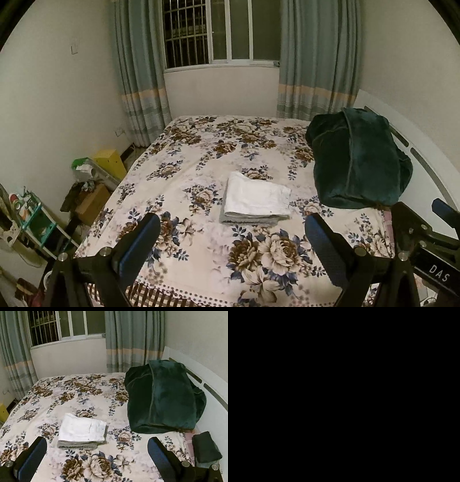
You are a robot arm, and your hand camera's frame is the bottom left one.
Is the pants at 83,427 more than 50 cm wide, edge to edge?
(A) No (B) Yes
A
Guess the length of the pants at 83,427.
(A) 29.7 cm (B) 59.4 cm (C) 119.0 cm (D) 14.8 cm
A
